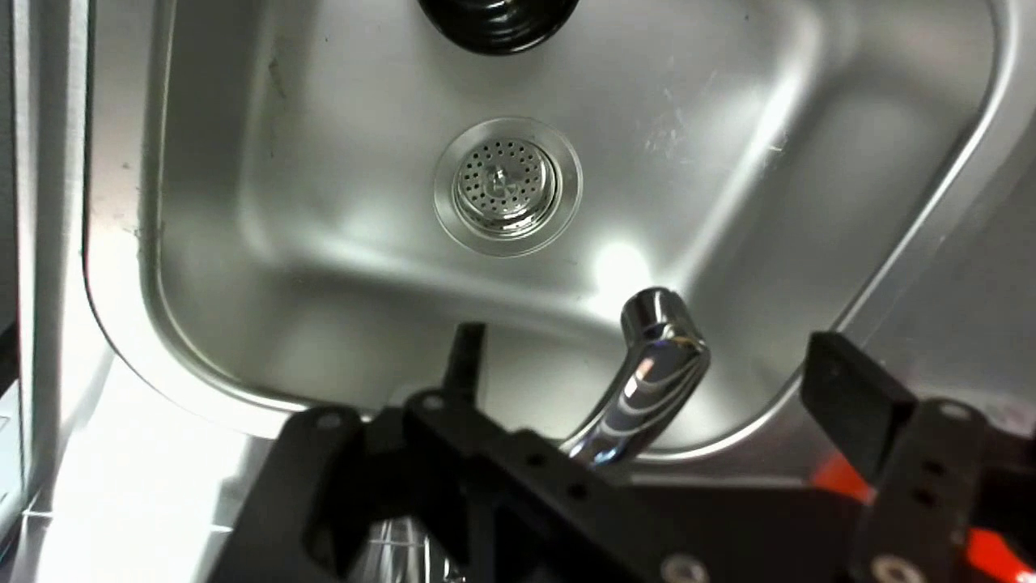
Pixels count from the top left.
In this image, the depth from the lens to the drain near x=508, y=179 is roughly 0.483 metres.
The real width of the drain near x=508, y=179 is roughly 0.121 metres.
